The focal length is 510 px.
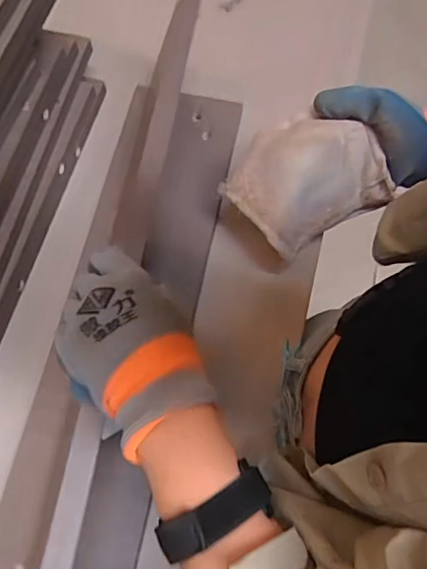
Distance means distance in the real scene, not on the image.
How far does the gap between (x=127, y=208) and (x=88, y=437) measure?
27.0cm

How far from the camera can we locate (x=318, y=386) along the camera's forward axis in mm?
420

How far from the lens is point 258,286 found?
563 mm

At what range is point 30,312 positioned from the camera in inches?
27.45

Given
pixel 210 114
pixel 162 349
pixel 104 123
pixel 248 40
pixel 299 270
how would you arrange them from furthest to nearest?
pixel 248 40 → pixel 104 123 → pixel 210 114 → pixel 299 270 → pixel 162 349

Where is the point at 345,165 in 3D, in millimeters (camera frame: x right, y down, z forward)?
(125, -111, 483)

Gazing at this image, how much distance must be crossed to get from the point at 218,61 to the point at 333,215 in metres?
0.442

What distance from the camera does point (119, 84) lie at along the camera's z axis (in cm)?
71.6

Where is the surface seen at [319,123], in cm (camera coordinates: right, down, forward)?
(9.9, -14.8, 47.9)

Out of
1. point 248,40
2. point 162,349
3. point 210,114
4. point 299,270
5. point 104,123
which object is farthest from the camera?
point 248,40

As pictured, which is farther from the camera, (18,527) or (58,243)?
(58,243)

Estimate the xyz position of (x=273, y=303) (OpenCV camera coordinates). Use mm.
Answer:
(67, 23, 564)

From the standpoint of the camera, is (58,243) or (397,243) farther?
(58,243)

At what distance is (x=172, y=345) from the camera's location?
0.318 meters

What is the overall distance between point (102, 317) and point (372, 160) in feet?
1.000

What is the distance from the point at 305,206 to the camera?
502 mm

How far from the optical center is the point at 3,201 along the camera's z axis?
53.1cm

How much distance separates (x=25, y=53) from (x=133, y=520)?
45.8 cm

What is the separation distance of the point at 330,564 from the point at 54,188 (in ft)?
1.570

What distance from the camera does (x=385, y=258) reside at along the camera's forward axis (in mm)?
487

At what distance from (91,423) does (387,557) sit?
0.214m

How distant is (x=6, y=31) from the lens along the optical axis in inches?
19.21
